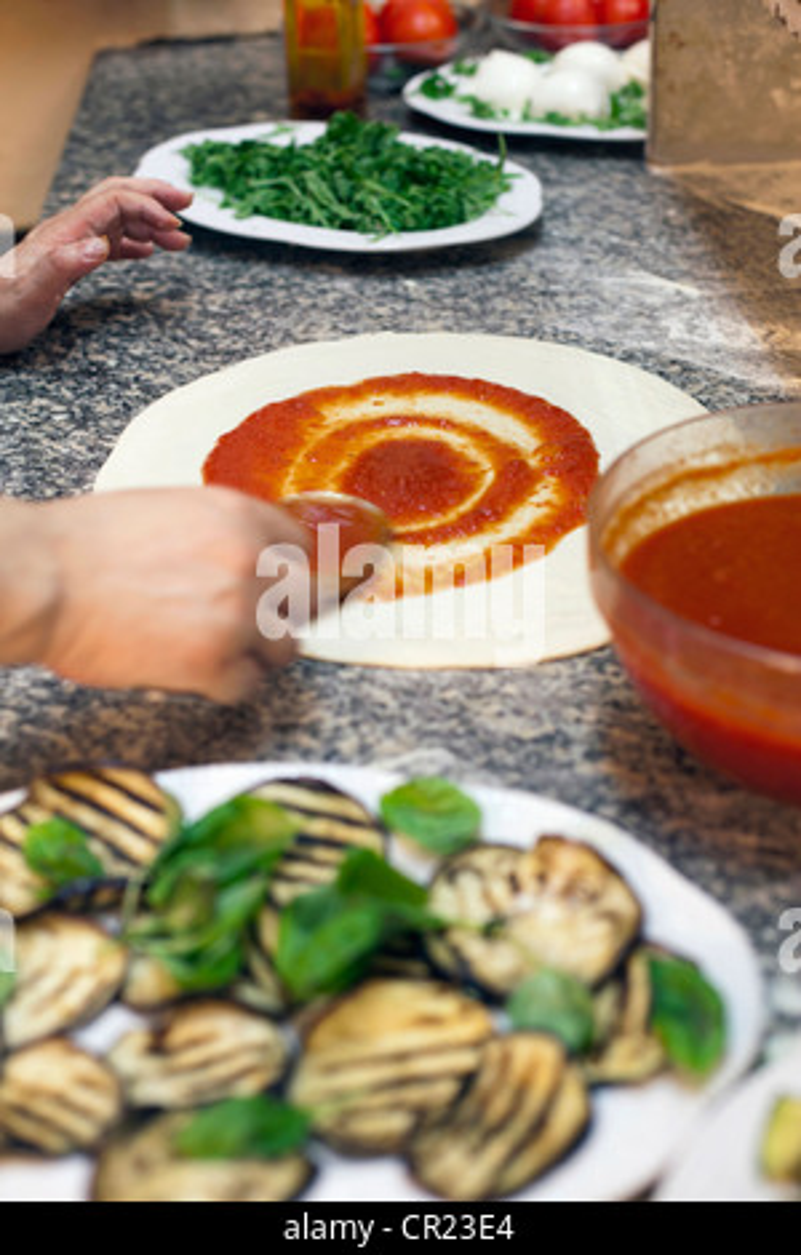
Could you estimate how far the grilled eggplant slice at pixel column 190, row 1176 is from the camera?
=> 78 cm
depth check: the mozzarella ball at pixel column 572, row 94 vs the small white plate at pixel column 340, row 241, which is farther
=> The mozzarella ball
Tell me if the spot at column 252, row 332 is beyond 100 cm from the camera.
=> Yes
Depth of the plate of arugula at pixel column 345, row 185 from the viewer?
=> 142 cm
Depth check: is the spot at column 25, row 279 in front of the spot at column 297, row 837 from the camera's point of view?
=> No
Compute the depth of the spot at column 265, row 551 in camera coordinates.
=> 93 cm
